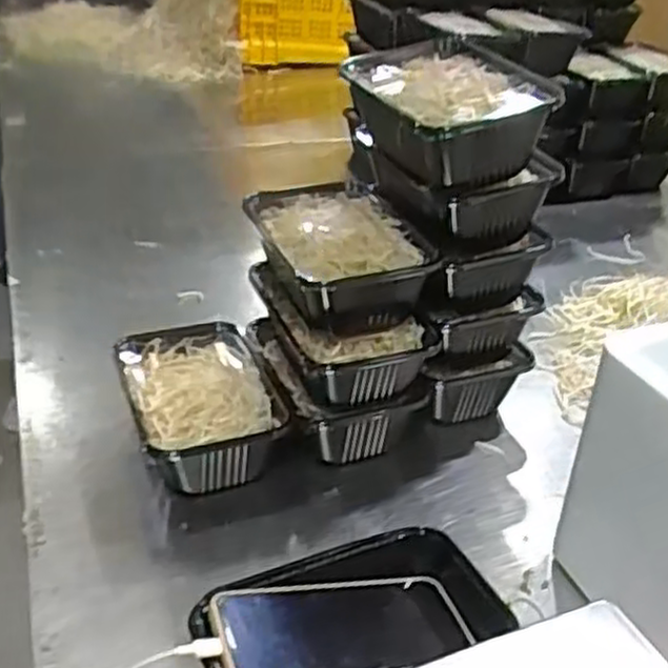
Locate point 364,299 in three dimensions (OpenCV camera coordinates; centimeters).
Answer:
(2.4, -2.7, 62.7)

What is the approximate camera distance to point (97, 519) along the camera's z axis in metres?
0.651

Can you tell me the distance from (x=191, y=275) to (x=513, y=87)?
0.492 m

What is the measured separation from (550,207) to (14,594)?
1.289 meters

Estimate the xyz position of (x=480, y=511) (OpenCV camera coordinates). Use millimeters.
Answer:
(123, 150, 673)

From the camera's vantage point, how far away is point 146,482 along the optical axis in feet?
2.229

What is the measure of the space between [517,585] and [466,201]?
0.969ft

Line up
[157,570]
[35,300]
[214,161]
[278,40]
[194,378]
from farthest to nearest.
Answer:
[278,40], [214,161], [35,300], [194,378], [157,570]

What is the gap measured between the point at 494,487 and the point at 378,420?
118mm

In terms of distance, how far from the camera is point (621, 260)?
1076 millimetres

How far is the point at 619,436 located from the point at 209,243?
643 mm

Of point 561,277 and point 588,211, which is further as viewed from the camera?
point 588,211

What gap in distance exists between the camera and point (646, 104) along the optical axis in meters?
1.178

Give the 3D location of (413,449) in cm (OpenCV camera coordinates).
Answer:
(7.4, 10.7, 73.8)

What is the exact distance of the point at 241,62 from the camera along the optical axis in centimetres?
180.8

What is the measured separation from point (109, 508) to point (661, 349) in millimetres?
441

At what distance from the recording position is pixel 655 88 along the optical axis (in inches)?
46.18

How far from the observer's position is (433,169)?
0.604 meters

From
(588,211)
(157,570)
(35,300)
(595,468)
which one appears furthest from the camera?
(588,211)

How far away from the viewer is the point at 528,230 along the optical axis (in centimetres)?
68.6

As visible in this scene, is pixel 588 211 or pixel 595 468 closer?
pixel 595 468

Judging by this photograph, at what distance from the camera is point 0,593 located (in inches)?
65.18

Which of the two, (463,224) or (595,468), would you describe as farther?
(463,224)
